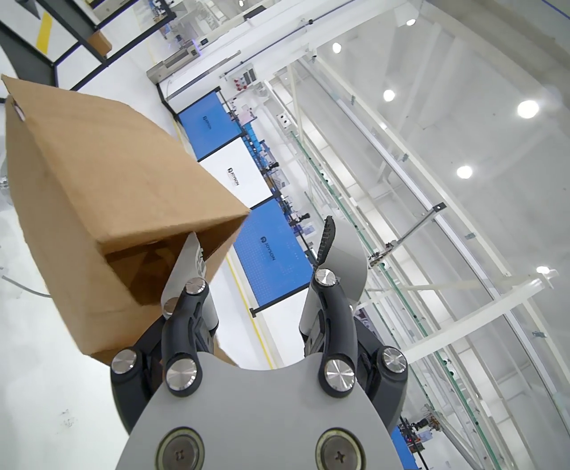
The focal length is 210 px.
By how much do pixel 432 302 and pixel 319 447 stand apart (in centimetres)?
541.3

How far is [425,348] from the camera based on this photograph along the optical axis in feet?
7.388

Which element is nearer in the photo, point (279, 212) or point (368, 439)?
point (368, 439)

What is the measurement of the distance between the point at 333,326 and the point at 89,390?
45.7 cm

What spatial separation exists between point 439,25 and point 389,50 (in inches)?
32.78

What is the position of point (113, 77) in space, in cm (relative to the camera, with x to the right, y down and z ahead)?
(-172.8, -168.3, 235.0)

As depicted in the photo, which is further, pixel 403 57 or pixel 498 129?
pixel 403 57

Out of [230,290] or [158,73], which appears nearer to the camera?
[230,290]

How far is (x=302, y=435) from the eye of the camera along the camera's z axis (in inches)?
1.90

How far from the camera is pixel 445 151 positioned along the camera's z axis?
358.1cm

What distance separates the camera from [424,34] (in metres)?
3.172

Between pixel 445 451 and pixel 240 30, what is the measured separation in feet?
27.032

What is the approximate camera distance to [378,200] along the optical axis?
4837 mm

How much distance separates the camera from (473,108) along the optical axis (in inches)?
120.46

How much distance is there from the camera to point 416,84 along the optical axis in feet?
11.611

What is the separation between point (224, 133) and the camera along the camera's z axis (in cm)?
340.4

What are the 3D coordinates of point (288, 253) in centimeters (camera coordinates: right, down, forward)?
(22.9, 32.8, 284.3)
